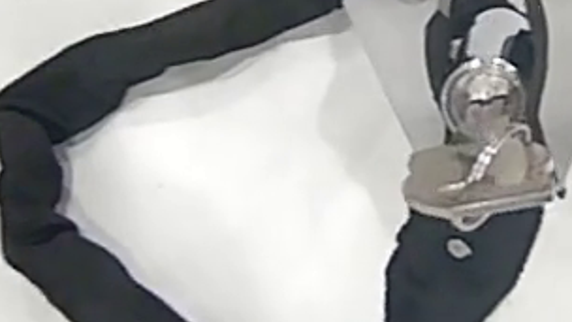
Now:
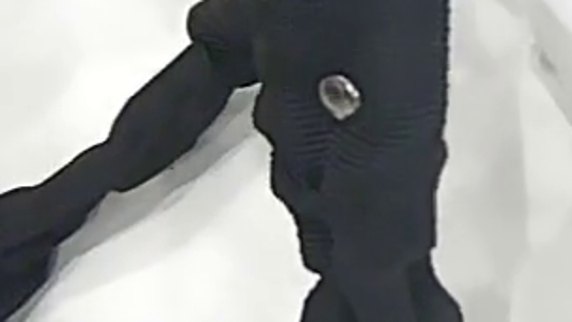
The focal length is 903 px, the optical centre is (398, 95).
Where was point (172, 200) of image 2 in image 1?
[231, 76]
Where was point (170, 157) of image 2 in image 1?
[245, 43]
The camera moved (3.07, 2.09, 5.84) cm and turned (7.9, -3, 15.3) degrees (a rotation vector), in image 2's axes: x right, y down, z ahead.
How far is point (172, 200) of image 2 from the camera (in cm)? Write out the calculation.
Match in image 1: (231, 76)
Lens distortion: small
Without the rotation = (231, 76) rotated by (-7.9, 3, -15.3) degrees = (295, 238)
Parallax in x = 295 - 172 = 123 px
Pixels from centre = 295 - 398 = -103 px
Depth = (focal length * move right - pixels from centre * move ahead) / parallax = (903 * 3.07 - (-103) * 5.84) / 123 = (2772.21 - (-601.52)) / 123 = 3373.73 / 123 = 27.4 cm
